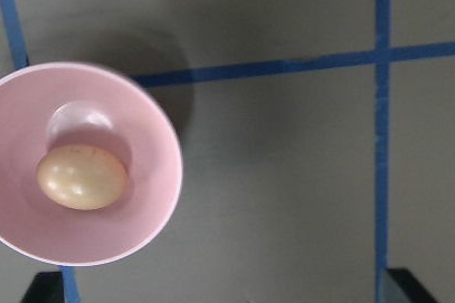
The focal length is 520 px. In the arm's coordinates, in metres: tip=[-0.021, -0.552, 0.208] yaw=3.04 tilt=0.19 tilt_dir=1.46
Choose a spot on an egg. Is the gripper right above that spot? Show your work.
Egg: at (83, 177)
Spot straight below the gripper: (196, 92)
Error right in the image ≈ -0.077 m
Error up in the image ≈ -0.051 m
Image right, in the arm's axes = (cos(yaw), sin(yaw)) = (cos(3.04), sin(3.04)) = (-0.995, 0.101)
Image up, in the arm's axes = (-sin(yaw), cos(yaw)) = (-0.101, -0.995)
Move = error right · image right + error up · image up = -0.077 · (-0.995, 0.101) + (-0.051) · (-0.101, -0.995) = (0.082, 0.043) m
Goal = tip + move = (-0.021, -0.552) + (0.082, 0.043) = (0.061, -0.509) m
Distance to move = √(0.082² + 0.043²) = 0.093 m
Lined up (within 0.02 m)? 0.093 ≥ 0.02, so no
